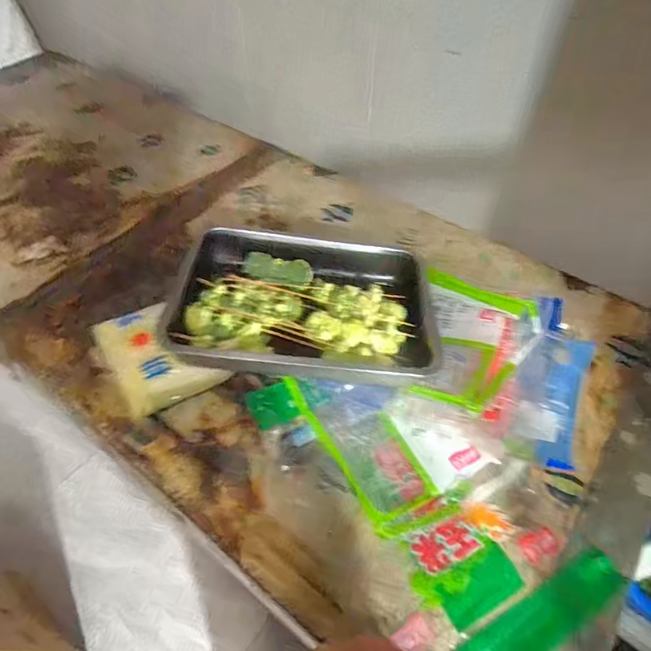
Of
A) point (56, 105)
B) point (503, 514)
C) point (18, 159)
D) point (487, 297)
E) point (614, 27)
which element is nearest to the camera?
point (503, 514)

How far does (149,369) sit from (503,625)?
0.546 metres

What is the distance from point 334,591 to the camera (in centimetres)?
53.9

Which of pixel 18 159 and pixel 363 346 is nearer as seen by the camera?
pixel 363 346

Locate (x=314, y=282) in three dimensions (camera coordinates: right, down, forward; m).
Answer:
(-0.018, -0.073, 0.762)

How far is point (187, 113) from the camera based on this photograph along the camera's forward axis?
126.1cm

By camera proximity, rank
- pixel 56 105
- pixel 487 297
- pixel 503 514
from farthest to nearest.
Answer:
pixel 56 105
pixel 487 297
pixel 503 514

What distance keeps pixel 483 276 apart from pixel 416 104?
52.5 cm

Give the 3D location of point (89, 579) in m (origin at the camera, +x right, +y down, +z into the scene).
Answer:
(-0.739, 0.794, 1.400)

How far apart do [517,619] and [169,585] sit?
3.541 ft

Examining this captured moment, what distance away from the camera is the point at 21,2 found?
163.9 cm

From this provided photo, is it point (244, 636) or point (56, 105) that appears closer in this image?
point (244, 636)

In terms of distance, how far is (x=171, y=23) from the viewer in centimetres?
129.2

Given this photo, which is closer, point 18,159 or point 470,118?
point 470,118

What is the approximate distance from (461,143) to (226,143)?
1.958 ft

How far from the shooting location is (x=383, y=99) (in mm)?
1116

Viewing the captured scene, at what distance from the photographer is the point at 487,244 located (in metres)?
0.928

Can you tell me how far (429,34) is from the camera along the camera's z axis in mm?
1025

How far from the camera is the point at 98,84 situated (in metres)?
1.482

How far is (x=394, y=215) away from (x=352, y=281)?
0.259 metres

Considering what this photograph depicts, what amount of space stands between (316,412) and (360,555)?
20.1 centimetres

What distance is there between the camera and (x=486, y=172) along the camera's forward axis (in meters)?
1.136

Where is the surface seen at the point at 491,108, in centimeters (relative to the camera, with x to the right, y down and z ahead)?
(39.5, -51.8, 106.8)
